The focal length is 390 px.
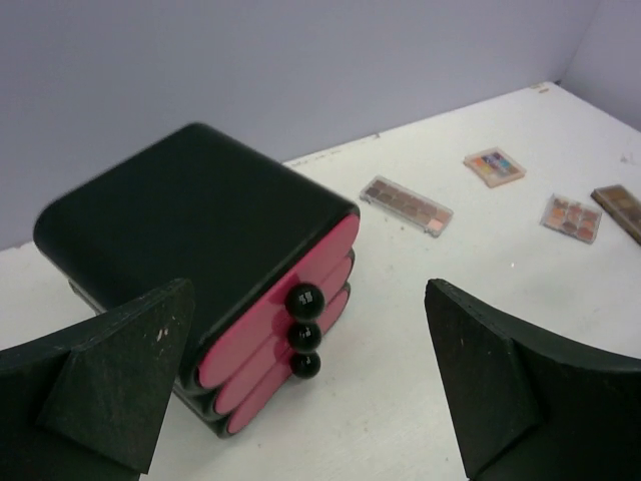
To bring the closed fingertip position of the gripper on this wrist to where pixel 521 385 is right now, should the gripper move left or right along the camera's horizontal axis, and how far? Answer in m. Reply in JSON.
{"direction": "right", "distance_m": 0.046}

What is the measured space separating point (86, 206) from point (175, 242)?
88 mm

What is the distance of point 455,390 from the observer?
118mm

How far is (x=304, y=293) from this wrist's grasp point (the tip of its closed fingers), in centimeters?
13.9

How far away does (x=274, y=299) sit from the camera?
0.278 metres

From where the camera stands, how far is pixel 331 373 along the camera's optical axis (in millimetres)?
412

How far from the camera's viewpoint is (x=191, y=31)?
44.0 centimetres

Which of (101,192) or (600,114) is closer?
(101,192)

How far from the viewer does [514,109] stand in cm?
76.0

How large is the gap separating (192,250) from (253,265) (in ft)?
0.155

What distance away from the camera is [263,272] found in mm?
270

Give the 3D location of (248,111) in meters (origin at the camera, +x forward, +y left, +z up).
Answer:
(0.541, 0.103, 0.186)

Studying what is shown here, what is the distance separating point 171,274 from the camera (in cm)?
26.8

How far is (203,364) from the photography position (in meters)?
0.243

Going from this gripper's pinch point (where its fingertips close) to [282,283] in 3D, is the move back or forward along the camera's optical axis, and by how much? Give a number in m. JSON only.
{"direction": "forward", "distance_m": 0.127}

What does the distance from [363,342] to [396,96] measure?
1.380 feet

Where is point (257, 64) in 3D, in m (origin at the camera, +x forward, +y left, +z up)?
(0.502, 0.084, 0.233)

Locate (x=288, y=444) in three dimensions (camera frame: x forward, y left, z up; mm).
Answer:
(366, 32, -187)

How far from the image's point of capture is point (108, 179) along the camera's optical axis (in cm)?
32.9

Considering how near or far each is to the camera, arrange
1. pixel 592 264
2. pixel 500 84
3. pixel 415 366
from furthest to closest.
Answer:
pixel 500 84, pixel 592 264, pixel 415 366

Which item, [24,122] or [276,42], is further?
[276,42]

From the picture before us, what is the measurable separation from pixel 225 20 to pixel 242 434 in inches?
17.68

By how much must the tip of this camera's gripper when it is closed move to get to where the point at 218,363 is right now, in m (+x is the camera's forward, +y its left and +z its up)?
(0.106, 0.063, -0.060)

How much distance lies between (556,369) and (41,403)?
0.092 metres

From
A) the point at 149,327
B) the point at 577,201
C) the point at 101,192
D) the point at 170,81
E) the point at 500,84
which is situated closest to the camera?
the point at 149,327

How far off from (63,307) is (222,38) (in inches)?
14.54
